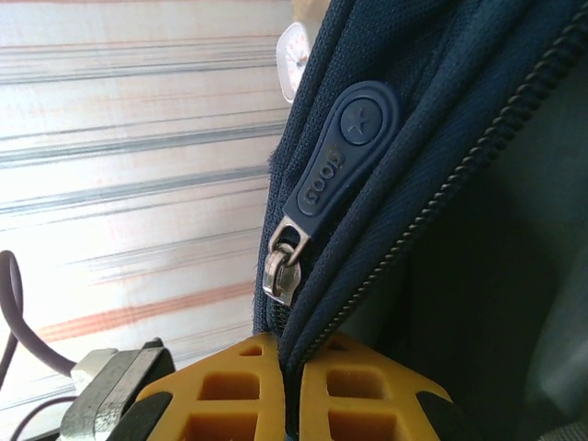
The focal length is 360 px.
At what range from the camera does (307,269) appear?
0.075 m

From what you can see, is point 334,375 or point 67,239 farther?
point 67,239

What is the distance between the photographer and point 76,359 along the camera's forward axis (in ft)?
2.134

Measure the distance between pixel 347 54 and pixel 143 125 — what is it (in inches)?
23.33

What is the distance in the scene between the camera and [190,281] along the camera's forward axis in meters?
0.680

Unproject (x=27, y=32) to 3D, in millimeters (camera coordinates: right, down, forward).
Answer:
(-380, -265, 504)

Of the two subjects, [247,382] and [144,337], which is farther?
[144,337]

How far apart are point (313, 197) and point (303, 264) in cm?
1.5

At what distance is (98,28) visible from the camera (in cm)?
52.9

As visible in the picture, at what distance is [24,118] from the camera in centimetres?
52.9

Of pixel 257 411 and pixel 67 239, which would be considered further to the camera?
pixel 67 239

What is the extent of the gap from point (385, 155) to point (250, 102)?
1.982 ft

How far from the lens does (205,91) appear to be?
0.599m

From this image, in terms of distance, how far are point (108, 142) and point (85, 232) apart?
6.18 inches

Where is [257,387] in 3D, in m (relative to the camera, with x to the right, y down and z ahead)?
(-0.007, 0.033, 0.070)

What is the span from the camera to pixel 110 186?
59.2 centimetres

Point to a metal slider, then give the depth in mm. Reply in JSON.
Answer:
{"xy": [280, 273], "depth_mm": 75}

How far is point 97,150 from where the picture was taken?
0.571 m
